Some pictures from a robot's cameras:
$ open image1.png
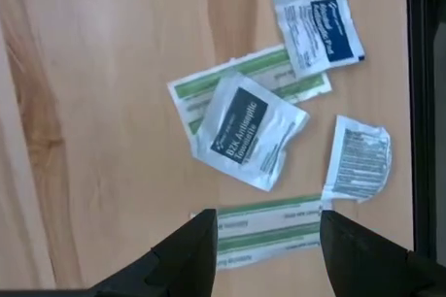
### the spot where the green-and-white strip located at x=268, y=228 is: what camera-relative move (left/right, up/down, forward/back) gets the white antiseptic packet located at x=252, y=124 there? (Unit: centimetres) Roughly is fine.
right: 1 centimetre; down: 6 centimetres; forward: 1 centimetre

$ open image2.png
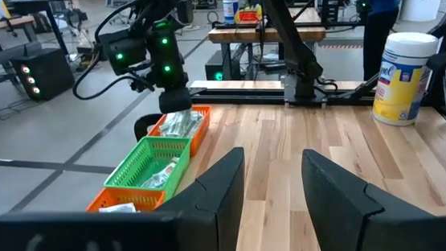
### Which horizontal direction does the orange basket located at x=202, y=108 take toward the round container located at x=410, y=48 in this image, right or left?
right

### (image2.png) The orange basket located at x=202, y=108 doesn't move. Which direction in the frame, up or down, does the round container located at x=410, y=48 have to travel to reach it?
down

